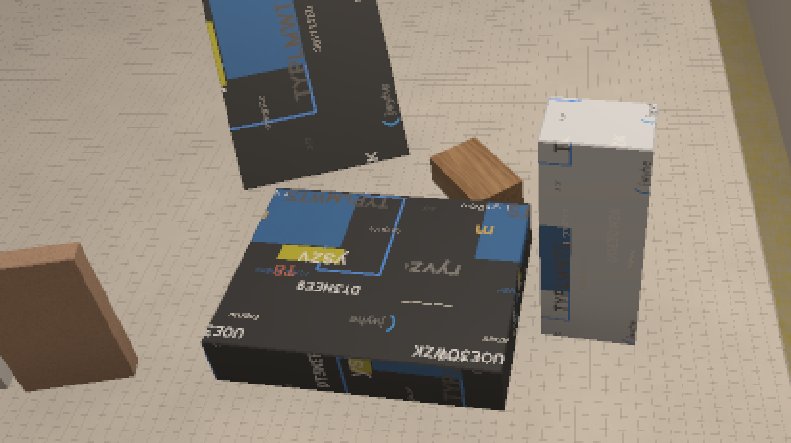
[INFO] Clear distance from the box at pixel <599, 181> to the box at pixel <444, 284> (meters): 0.016
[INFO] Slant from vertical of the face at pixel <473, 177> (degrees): 90
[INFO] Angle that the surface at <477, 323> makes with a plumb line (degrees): 90
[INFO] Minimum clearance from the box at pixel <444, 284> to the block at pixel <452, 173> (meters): 0.012
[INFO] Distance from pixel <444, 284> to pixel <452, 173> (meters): 0.126
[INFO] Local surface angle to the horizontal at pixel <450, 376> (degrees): 88
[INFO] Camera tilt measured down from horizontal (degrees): 43
